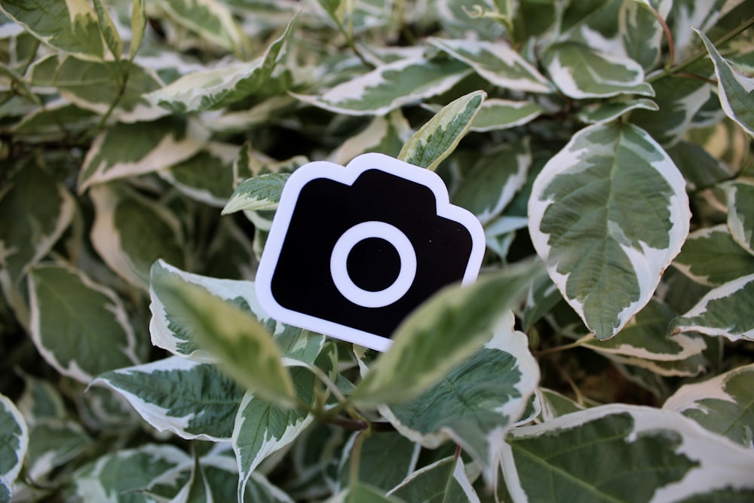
From this vantage point, how far off is the camera sticker at column 363, row 246? Report lengths in cm. Tell me briefly. Answer: Estimated at 18.9 centimeters.
For my lab report, what is the width of the green leaf at column 608, row 222? Report lengths in cm. Tell me briefly. Answer: I'd estimate 4.7 centimeters.
Give me the range from the camera to the green leaf at column 608, row 222. Report lengths in cm. Tell me briefly. Answer: It's 22.2 centimeters away.
Set the gripper width for the camera sticker at column 363, row 246: how wide is it? Report lengths in cm. Tell me briefly. Answer: That'd be about 5.9 centimeters.
